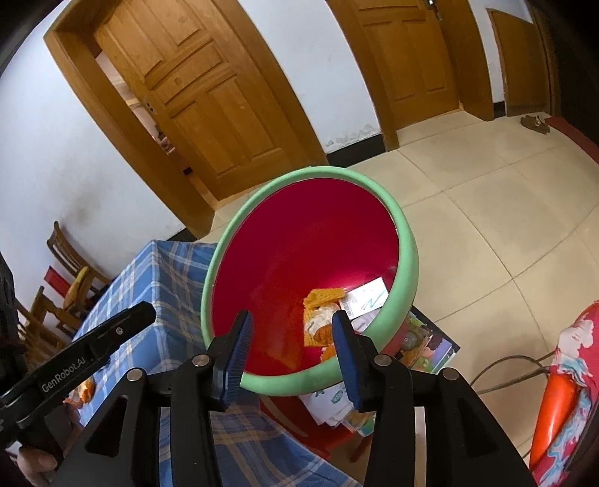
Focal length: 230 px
**Find the depth of the point at (115, 241).**
approx. 139.6 cm

**Which of these is closer to the viewer: the point at (378, 218) or the point at (482, 219)?**
the point at (378, 218)

**Measure the point at (115, 241) to the point at (109, 196), straight line.**
approx. 41.3 cm

**Measure the straight-line distance from the point at (482, 219) to the point at (376, 184).**
approx. 80.6 cm

**Depth comparison between the point at (376, 184) and the point at (437, 175): which is farther?**
the point at (437, 175)

**What's the depth of the point at (109, 196) in this frame?**
approx. 113.6 cm

**Find the distance between the point at (462, 248) and the camera.**
approx. 66.2 cm

